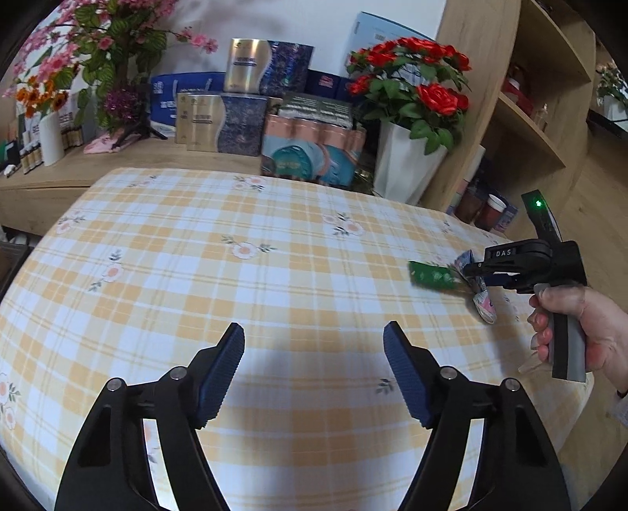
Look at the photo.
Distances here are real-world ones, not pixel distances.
straight-line distance point 384,256 to point 461,364: 0.19 m
camera-to-point 297,133 distance: 0.41 m
Euclidean distance point 345,306 to point 297,133: 0.34 m
point 477,92 distance from point 433,370: 0.61 m
